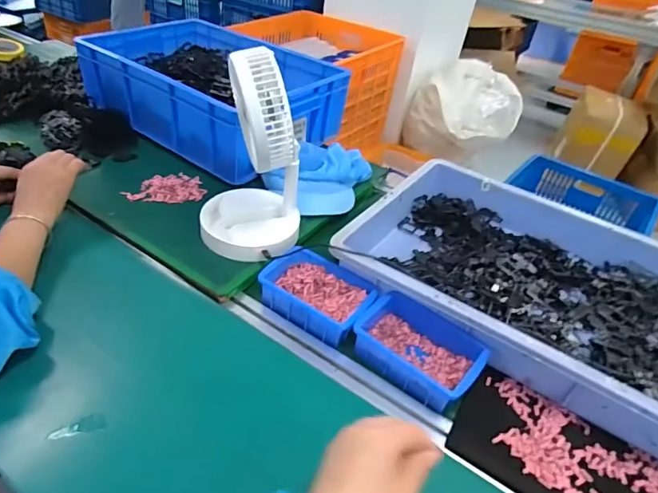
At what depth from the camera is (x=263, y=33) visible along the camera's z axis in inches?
60.47

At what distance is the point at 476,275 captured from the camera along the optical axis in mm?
714

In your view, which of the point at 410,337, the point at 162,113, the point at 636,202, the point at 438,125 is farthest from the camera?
the point at 636,202

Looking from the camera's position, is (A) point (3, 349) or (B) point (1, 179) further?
(B) point (1, 179)

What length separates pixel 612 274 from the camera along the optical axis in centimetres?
74.0

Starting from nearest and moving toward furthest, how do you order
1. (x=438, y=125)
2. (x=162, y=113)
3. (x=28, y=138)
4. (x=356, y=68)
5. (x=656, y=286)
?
1. (x=656, y=286)
2. (x=162, y=113)
3. (x=28, y=138)
4. (x=356, y=68)
5. (x=438, y=125)

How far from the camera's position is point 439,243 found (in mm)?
794

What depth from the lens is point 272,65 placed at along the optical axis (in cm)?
54.9

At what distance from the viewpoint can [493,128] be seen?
61.09 inches

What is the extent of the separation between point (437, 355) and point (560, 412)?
15.0 cm

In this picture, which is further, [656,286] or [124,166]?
[124,166]

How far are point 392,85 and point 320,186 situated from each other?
37.26 inches

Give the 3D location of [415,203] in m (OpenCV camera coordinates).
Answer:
(0.156, -0.078, 0.848)

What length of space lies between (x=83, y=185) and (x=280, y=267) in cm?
40.9

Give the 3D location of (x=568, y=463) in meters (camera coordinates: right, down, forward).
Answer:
(0.257, 0.234, 0.517)

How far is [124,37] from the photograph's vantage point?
3.080 feet

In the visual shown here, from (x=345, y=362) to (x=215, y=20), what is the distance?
1615 mm

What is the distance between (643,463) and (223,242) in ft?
1.908

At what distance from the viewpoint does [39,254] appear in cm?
61.4

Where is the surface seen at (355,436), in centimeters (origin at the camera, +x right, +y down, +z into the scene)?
(2.2, 16.1, 39.0)

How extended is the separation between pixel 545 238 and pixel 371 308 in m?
0.386

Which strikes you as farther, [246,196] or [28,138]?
[28,138]

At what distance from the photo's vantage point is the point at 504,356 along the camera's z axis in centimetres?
60.0
